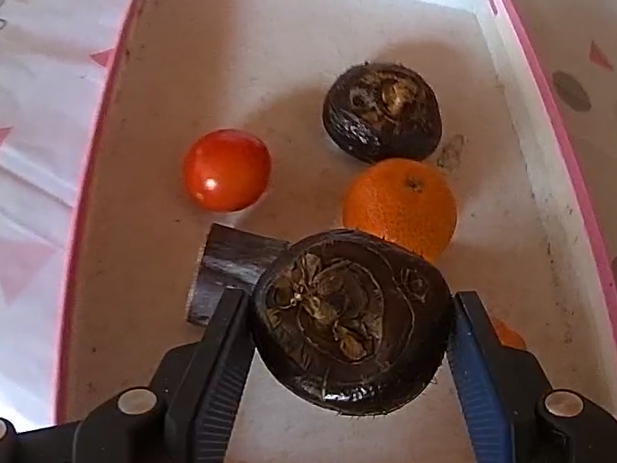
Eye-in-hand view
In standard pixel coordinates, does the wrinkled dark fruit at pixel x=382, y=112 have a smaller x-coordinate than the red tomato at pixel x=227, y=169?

No

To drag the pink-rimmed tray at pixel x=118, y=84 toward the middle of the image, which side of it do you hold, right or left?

Right

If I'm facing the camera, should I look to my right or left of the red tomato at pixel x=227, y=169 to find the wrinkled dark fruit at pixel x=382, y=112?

Left

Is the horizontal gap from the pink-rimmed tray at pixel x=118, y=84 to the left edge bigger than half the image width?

No

